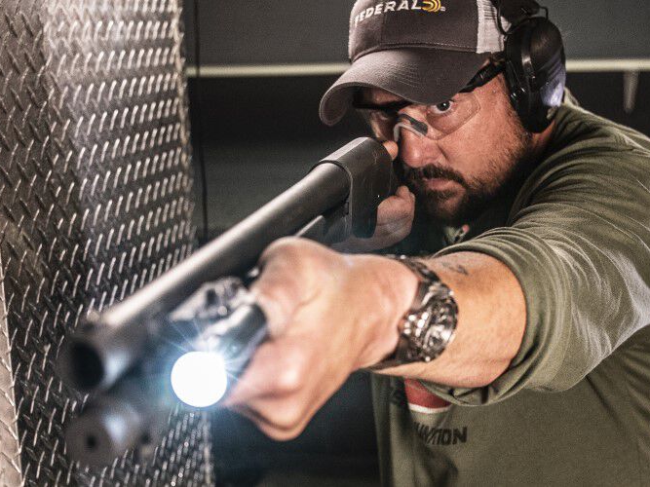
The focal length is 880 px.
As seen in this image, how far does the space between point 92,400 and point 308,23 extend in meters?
3.16

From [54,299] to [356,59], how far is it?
2.21 ft

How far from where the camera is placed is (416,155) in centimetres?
161

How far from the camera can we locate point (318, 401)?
69cm

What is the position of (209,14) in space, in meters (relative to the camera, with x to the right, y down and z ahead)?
(-0.49, -0.96, 3.65)

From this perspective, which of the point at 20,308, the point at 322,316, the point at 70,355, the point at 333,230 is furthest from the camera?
the point at 20,308

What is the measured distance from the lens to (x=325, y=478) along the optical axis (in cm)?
354

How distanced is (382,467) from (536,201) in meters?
0.79

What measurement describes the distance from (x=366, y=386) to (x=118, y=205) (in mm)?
2072

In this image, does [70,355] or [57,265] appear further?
[57,265]

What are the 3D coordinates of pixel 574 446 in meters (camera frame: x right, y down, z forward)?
(0.44, 0.36, 1.56)

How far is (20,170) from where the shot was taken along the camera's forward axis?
131 centimetres

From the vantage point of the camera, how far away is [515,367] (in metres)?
0.95

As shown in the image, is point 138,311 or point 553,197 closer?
point 138,311

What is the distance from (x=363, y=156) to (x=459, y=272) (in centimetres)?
43

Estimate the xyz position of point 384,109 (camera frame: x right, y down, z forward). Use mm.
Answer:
(107, -241, 1585)

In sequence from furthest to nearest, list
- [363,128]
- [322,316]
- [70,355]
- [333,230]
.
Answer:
[363,128] → [333,230] → [322,316] → [70,355]

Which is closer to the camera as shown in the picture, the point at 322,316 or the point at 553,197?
the point at 322,316

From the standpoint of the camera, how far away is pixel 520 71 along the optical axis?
1.51 meters

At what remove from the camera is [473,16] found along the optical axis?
1.47m

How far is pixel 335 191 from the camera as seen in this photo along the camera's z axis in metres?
1.10

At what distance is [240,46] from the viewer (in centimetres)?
364

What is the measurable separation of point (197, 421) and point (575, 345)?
1154mm
